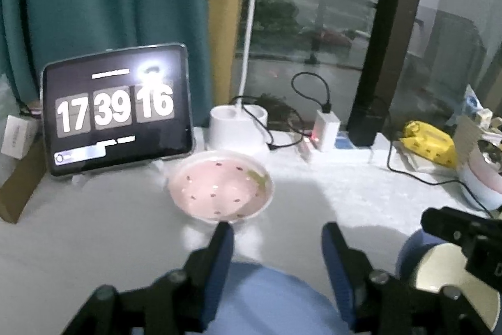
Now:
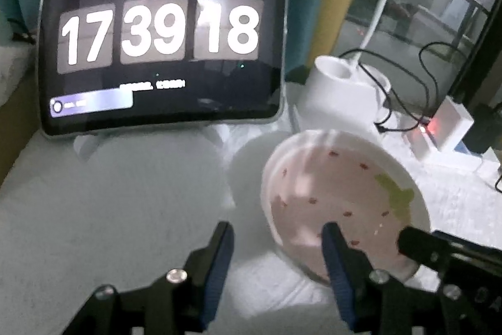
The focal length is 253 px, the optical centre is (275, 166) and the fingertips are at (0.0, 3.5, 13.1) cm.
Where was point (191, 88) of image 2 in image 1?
[138, 140]
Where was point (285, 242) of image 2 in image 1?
[197, 219]
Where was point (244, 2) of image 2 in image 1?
[162, 82]
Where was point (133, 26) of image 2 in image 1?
[100, 106]
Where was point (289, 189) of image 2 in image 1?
[194, 188]
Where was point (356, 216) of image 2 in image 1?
[242, 200]
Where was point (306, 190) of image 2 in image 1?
[205, 188]
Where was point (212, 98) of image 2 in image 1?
[151, 145]
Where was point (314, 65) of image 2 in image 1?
[210, 113]
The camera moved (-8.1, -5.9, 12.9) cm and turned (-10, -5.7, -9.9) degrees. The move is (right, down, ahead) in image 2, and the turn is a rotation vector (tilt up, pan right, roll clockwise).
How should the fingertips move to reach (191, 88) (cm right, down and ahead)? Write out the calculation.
Match in image 1: (138, 140)
Lens distortion: too large to triangulate
Estimated depth ≈ 20.8 cm
Right of the camera ≈ -7.4 cm
Down from the camera ≈ -7.0 cm
Offset = (right, down, depth) − fingertips = (-7.4, -7.0, 20.8) − (0.0, 3.5, 13.1) = (-7.4, -10.5, 7.7) cm
Between the fingers? no
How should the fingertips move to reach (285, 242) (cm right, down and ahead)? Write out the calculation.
Match in image 1: (197, 219)
Lens distortion: small
With the camera's turn undone = (197, 219) rotated by (10, 5.7, 9.9) degrees = (221, 162)
Parallax in y = 162 − 242 = -80 px
Pixels from centre = 162 − 166 = -4 px
Depth = (focal length × move down − pixels from centre × move ahead) ÷ parallax = (253 × (-5.9) − (-4) × 12.9) ÷ (-80) = (-1492.7 − (-51.6)) ÷ (-80) = -1441.1 ÷ (-80) = 18.0 cm
Right of the camera = (x − centre x) × depth ÷ focal length = (285 − 275) × 18.0 ÷ 253 = 0.7 cm
Down from the camera = (y − centre y) × depth ÷ focal length = (242 − 166) × 18.0 ÷ 253 = 5.4 cm
Offset = (right, down, depth) − fingertips = (0.7, 5.4, 18.0) − (0.0, 3.5, 13.1) = (0.7, 1.9, 4.9) cm
Between the fingers? no
